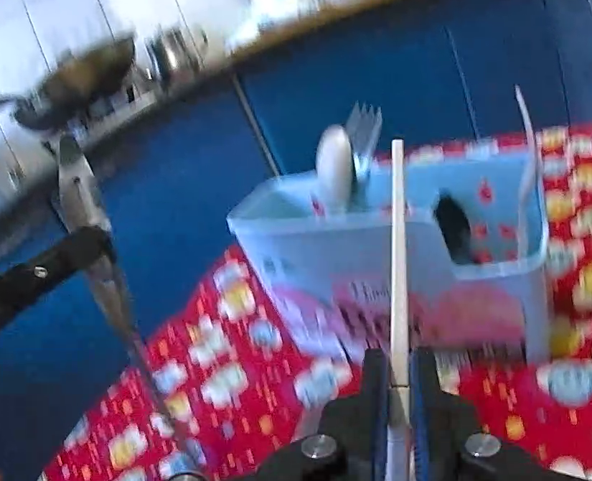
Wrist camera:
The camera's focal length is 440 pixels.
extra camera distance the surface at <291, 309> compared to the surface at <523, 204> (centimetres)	8.8
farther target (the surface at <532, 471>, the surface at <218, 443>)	surface at <218, 443>
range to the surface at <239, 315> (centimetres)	41.7
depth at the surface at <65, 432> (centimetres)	77.3
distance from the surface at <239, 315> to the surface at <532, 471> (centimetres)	37.1
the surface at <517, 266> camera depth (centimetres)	19.5
